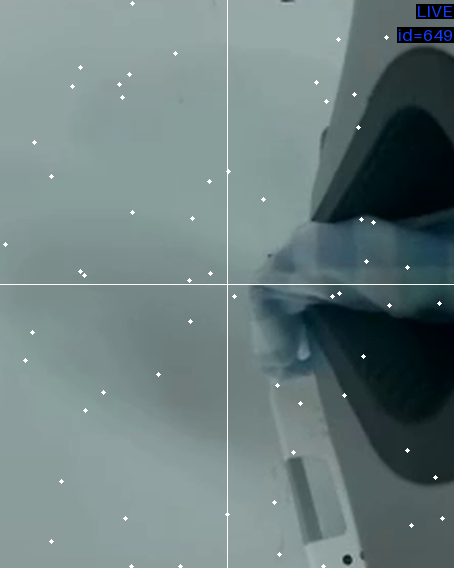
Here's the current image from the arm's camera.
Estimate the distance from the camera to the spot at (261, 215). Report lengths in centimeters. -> Around 49.9 cm.
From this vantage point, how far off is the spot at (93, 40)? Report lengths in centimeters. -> Depth: 46.8 cm.
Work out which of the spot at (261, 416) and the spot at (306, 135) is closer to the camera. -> Pretty sure it's the spot at (261, 416).
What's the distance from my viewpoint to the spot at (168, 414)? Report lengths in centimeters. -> Estimated at 43.7 cm.
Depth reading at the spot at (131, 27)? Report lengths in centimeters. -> Maybe 48.7 cm.
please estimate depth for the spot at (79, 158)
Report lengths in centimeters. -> Somewhere near 44.3 cm.
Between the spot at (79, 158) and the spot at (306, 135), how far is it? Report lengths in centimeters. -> Best guess: 39.9 cm.
